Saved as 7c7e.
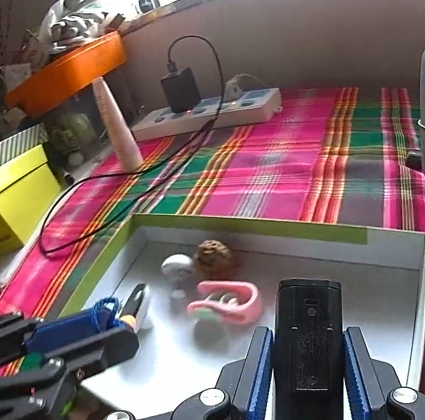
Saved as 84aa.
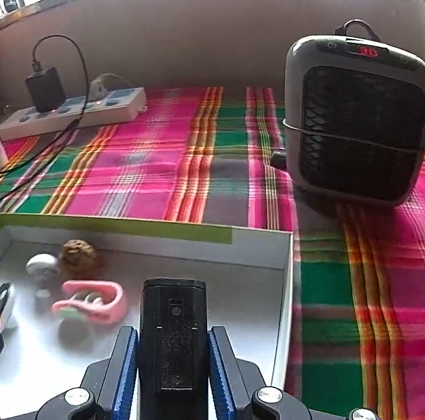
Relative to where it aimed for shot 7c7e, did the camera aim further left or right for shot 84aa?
right
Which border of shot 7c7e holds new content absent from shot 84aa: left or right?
left
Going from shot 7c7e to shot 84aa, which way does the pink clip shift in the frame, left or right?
left
